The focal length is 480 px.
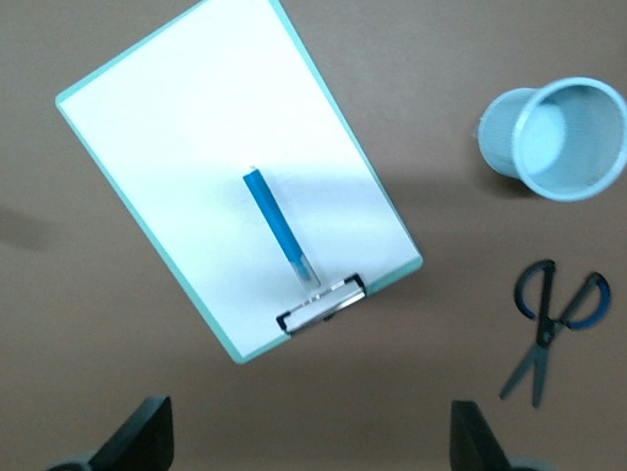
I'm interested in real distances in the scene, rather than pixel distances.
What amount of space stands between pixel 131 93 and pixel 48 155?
0.332ft

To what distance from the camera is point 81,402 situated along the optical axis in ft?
1.713

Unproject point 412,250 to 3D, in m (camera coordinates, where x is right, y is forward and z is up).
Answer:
(0.097, 0.461, -0.015)

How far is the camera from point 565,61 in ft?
1.361

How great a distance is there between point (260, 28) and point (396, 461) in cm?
46.7

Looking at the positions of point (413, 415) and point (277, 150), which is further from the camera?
point (413, 415)

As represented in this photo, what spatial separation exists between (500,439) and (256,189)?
37.7cm

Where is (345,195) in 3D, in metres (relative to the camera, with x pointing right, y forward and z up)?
(0.031, 0.453, 0.038)

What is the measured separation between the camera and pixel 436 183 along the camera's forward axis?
1.469ft

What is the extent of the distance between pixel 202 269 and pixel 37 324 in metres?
0.185

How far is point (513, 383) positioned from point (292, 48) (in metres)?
0.404

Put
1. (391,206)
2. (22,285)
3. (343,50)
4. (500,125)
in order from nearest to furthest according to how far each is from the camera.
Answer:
(500,125)
(343,50)
(391,206)
(22,285)

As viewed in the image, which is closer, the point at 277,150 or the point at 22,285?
the point at 277,150

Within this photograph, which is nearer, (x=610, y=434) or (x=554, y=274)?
(x=554, y=274)

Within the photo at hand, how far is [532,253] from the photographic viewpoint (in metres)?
0.457

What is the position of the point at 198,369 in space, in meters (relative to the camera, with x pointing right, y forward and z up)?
(-0.120, 0.506, -0.141)

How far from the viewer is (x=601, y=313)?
0.464 m

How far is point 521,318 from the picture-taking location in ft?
1.551

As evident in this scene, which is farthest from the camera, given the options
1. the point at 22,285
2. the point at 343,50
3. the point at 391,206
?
the point at 22,285

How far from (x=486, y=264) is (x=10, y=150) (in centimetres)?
47.0

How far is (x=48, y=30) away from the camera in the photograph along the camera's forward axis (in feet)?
1.433

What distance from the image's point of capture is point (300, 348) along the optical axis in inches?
19.46

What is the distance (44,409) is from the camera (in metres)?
0.526
